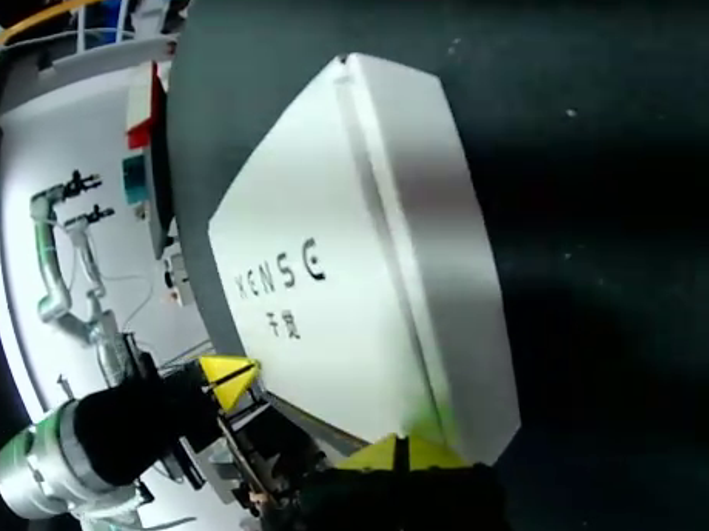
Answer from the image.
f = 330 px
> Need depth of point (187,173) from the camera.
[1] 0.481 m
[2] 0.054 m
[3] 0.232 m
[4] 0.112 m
1
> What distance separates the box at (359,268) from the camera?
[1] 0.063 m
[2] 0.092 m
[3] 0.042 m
2
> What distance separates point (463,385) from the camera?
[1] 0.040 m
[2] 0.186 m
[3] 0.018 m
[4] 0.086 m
4
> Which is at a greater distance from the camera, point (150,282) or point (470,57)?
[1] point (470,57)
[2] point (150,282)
2
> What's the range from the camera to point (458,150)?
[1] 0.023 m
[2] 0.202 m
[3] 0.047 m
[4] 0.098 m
4
